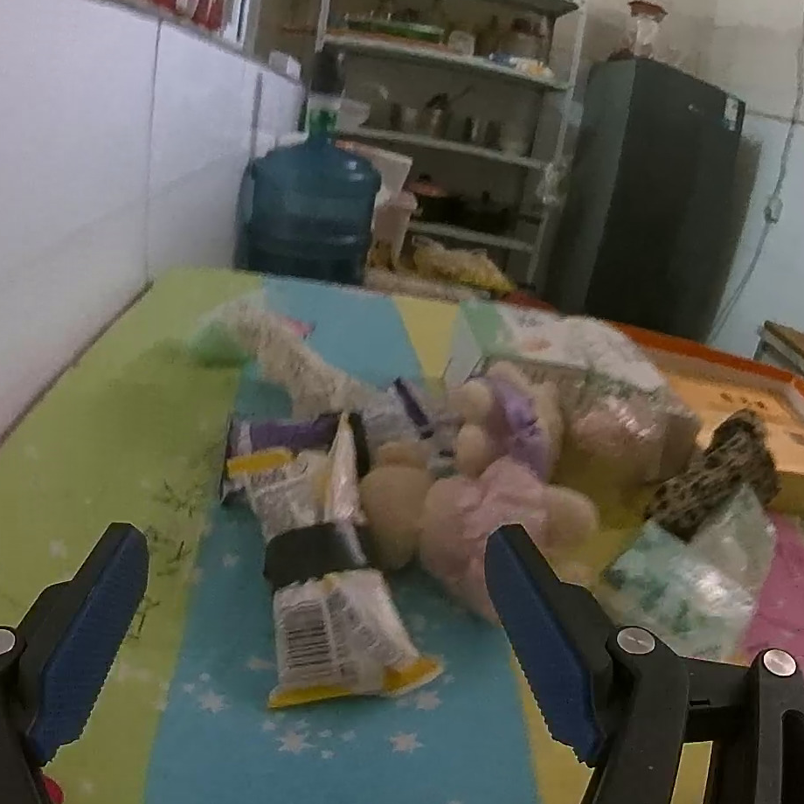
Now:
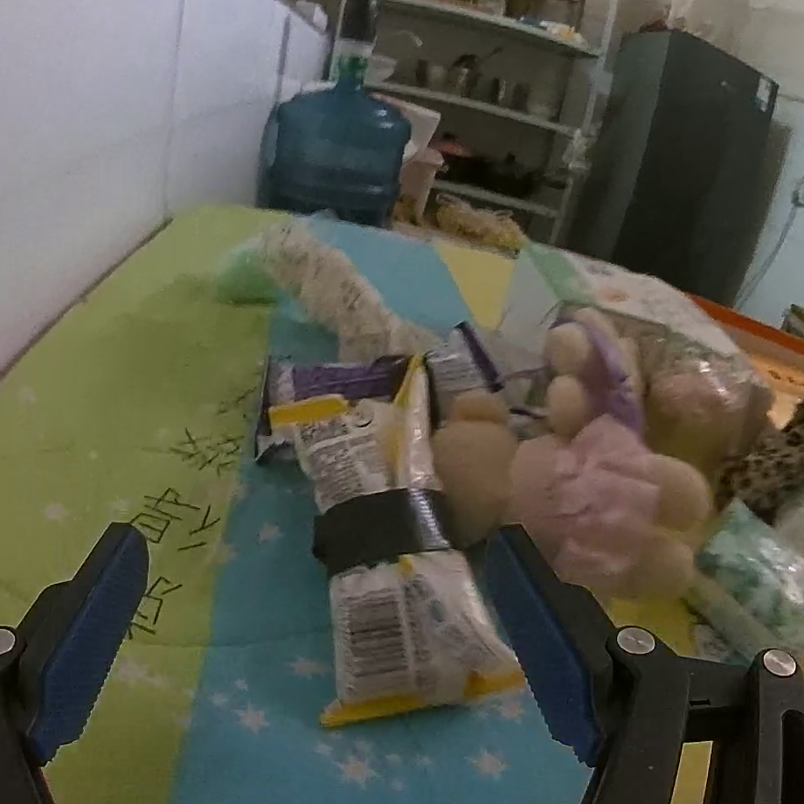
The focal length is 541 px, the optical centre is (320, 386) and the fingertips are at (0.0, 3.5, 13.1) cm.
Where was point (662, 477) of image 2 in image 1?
[552, 506]
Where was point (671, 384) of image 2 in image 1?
[585, 423]
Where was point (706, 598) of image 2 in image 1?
[617, 608]
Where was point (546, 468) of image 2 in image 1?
[452, 502]
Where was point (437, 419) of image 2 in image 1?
[366, 465]
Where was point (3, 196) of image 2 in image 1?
[4, 274]
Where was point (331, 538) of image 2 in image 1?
[274, 562]
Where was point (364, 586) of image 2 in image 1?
[297, 598]
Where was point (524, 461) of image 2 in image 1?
[436, 497]
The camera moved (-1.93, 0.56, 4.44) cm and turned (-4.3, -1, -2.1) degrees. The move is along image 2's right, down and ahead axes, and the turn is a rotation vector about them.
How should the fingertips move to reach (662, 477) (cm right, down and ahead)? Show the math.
Match in image 1: (552, 506)
Lens distortion: too large to triangulate
Depth ≈ 14.4 cm
Right of the camera ≈ 10.8 cm
Down from the camera ≈ 2.9 cm
Offset = (right, down, depth) − fingertips = (10.8, 2.9, 14.4) − (0.0, 3.5, 13.1) = (10.8, -0.6, 1.3) cm
If I closed now, would that point be between the fingertips? no
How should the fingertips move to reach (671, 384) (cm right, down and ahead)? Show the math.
Match in image 1: (585, 423)
Lens distortion: too large to triangulate
Depth ≈ 21.0 cm
Right of the camera ≈ 16.1 cm
Down from the camera ≈ -0.1 cm
Offset = (right, down, depth) − fingertips = (16.1, -0.1, 21.0) − (0.0, 3.5, 13.1) = (16.1, -3.6, 7.9) cm
If I closed now, would that point be between the fingertips? no
